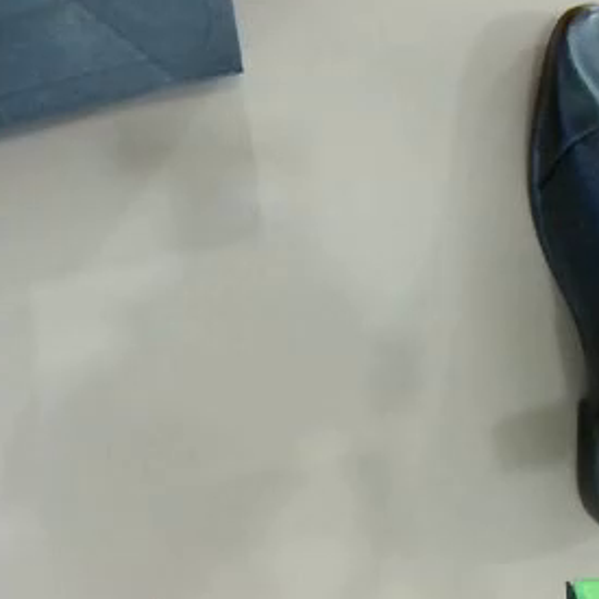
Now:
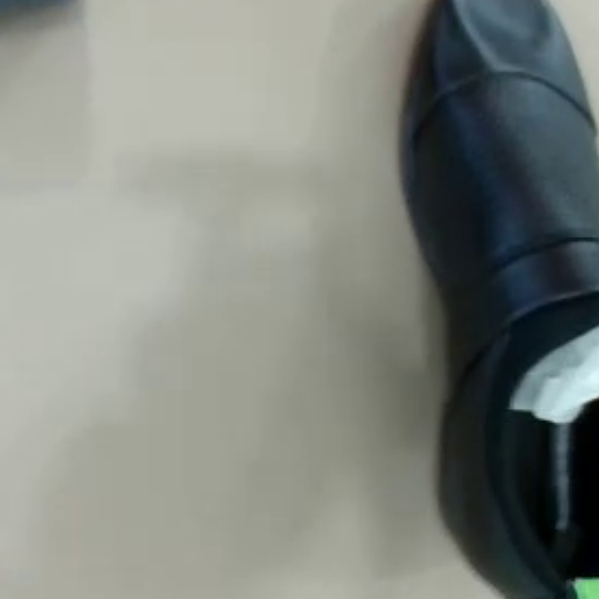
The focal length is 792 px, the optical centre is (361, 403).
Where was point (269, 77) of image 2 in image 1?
[411, 131]
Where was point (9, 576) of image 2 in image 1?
[206, 594]
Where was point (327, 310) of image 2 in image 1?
[477, 334]
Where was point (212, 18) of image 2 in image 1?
[355, 79]
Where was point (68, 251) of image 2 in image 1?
[247, 300]
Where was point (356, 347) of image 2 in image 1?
[502, 364]
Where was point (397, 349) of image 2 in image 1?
[537, 363]
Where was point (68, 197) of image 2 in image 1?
[242, 251]
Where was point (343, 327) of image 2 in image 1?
[491, 348]
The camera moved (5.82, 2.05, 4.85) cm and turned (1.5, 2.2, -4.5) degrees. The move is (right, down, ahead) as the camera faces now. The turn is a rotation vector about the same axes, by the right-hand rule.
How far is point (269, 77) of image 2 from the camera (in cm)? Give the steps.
Same point in image 1: (411, 131)
Lens distortion: too large to triangulate
Depth by eye ≈ 31.3 cm
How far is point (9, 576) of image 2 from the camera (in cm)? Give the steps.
Same point in image 1: (206, 594)
Lens distortion: too large to triangulate
Depth by eye ≈ 32.5 cm
